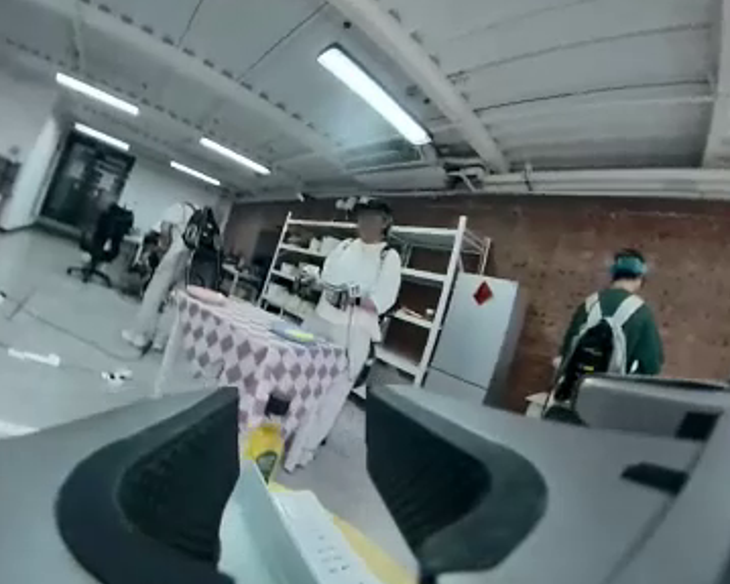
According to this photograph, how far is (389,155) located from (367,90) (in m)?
1.271

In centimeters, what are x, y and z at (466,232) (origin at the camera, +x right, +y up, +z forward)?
(86.3, 47.5, 254.8)

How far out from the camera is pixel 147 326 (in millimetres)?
2066

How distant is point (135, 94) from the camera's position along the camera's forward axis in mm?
2891

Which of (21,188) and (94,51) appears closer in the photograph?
(94,51)

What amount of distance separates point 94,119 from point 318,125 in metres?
3.732

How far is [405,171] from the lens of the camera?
3.191m

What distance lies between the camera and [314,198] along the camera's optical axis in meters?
4.530

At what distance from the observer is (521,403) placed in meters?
2.395

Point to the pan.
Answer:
(253, 552)

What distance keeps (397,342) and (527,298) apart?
1340mm

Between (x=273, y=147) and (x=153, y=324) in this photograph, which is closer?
(x=153, y=324)

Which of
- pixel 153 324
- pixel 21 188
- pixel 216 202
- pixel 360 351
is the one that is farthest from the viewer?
pixel 216 202

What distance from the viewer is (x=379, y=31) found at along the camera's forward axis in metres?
1.486

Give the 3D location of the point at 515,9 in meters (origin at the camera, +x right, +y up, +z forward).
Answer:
(0.960, 1.540, 1.266)

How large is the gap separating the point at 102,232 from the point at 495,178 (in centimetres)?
460.9

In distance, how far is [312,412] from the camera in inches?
58.10

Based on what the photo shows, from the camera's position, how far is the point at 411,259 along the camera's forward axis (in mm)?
3395
